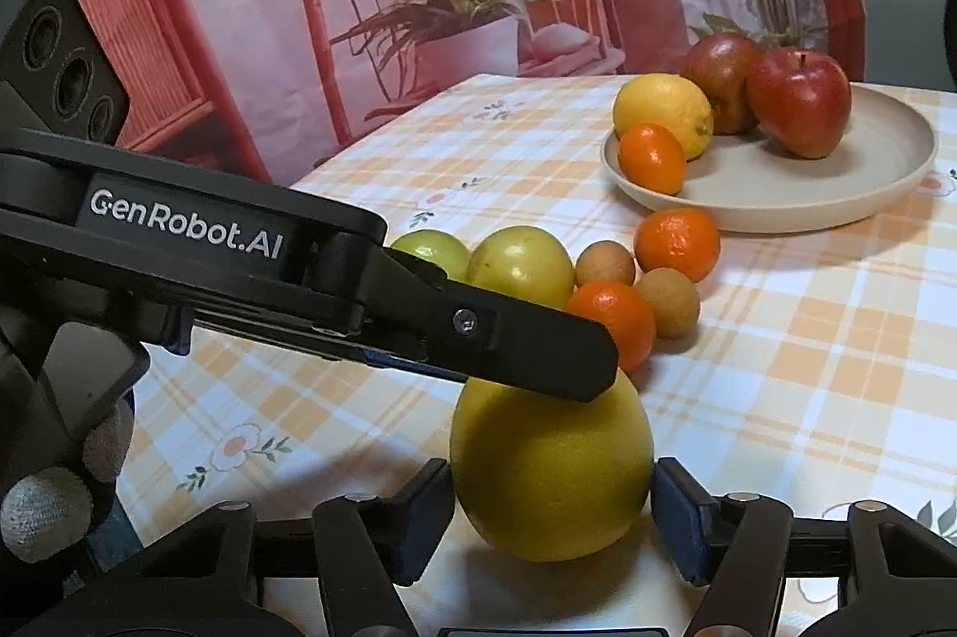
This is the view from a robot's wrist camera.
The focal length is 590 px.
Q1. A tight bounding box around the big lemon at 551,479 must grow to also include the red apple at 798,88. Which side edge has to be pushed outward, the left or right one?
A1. Right

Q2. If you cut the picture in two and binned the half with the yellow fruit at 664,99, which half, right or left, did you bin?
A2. Right

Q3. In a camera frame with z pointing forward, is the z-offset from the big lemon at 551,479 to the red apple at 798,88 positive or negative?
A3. Positive

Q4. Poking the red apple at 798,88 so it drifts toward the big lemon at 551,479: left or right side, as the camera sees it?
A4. Right

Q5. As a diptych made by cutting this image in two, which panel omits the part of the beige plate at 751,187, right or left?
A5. Left

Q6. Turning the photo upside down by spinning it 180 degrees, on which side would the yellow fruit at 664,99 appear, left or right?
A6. Left

